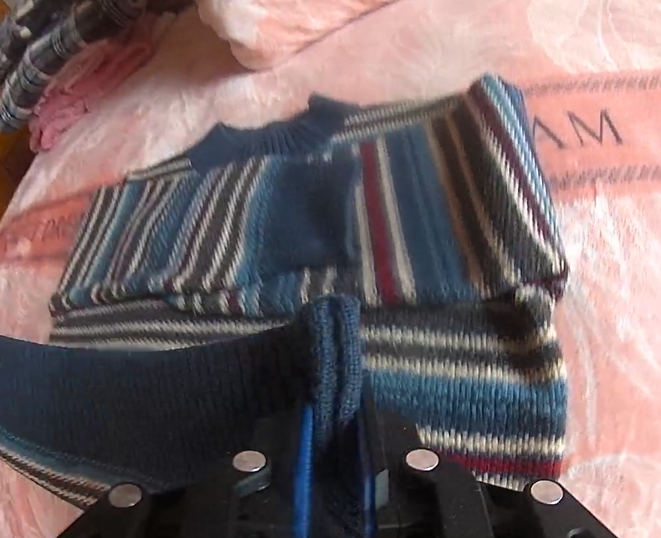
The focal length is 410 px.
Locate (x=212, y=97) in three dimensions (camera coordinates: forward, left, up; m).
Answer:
(0.521, 0.167, 0.243)

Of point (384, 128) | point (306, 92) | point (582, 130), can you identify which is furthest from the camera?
point (306, 92)

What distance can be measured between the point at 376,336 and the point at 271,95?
1.148 feet

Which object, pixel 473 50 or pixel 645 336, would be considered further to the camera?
pixel 473 50

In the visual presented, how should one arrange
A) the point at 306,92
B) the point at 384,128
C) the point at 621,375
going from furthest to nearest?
the point at 306,92, the point at 384,128, the point at 621,375

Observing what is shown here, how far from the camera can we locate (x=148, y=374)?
0.156 m

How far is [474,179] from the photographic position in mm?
247

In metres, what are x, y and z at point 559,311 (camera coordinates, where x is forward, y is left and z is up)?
(0.218, -0.139, -0.025)

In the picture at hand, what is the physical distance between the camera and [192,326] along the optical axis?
320 mm

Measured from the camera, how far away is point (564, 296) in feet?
0.722

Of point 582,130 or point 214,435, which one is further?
point 582,130

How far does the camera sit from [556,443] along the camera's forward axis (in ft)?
0.568

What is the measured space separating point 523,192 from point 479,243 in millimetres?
43

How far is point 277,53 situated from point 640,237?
46.9cm

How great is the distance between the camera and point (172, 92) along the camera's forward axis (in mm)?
606

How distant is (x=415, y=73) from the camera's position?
0.379 metres

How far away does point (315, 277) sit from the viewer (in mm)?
279

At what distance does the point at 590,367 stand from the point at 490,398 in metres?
0.063

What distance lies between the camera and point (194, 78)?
59.0 centimetres

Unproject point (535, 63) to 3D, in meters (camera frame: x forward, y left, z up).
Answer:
(0.322, -0.199, 0.201)

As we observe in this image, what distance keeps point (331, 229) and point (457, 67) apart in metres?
0.229

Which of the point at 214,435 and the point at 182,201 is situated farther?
the point at 182,201

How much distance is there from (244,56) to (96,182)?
1.010 feet
